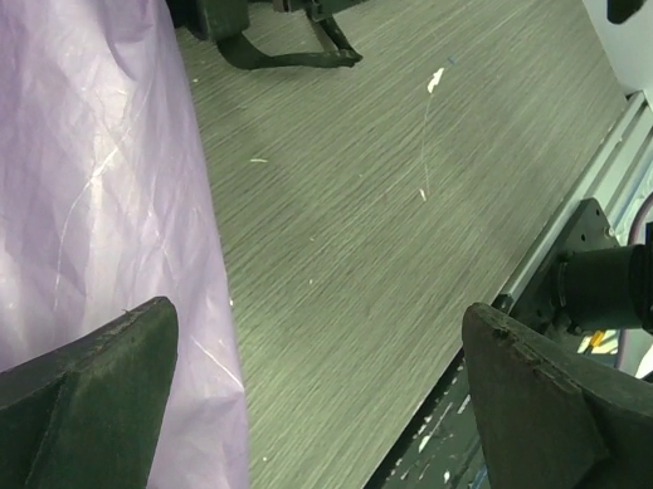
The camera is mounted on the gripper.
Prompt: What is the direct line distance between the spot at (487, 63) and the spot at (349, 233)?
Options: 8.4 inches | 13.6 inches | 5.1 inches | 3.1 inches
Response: 8.4 inches

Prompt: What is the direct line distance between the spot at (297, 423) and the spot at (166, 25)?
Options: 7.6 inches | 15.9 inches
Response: 7.6 inches

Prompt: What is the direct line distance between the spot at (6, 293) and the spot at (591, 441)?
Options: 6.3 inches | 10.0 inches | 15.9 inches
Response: 6.3 inches

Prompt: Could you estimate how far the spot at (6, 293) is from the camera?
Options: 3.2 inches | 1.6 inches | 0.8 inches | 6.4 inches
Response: 6.4 inches

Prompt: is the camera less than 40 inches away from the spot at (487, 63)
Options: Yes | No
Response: Yes

